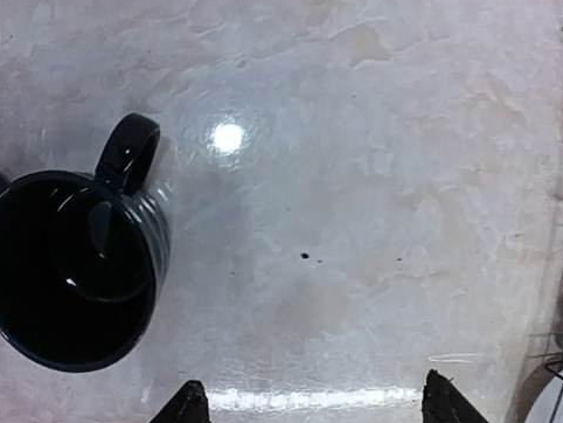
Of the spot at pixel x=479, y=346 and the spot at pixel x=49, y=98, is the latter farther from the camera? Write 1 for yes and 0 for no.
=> 0
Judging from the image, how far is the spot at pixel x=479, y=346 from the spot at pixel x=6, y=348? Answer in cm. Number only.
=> 35.2
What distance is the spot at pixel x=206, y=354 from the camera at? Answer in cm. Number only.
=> 25.6
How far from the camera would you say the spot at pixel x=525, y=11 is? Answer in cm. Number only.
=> 26.6
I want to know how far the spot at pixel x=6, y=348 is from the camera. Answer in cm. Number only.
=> 23.7
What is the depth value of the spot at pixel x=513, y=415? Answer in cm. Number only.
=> 30.2
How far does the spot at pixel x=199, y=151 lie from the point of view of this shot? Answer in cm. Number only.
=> 24.3
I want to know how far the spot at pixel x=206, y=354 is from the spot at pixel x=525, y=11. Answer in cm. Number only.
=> 35.4
